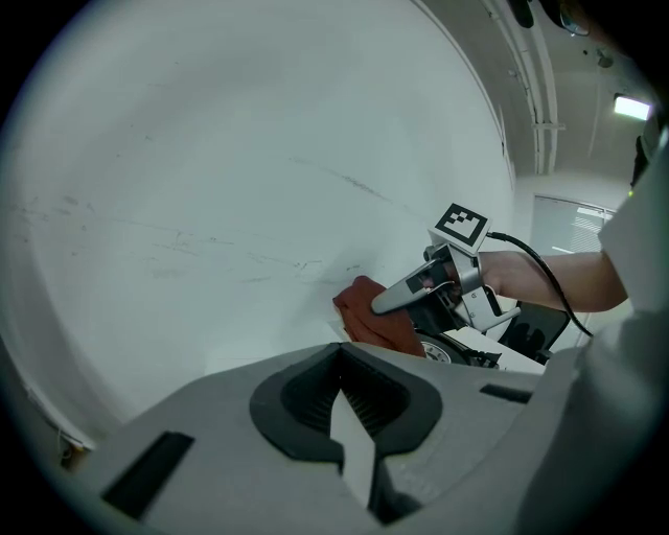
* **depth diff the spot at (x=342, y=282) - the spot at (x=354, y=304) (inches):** 1.5
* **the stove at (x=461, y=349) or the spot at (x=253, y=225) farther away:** stove at (x=461, y=349)
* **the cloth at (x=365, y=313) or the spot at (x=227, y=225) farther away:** cloth at (x=365, y=313)
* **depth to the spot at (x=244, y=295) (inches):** 7.5
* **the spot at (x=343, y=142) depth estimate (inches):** 7.8
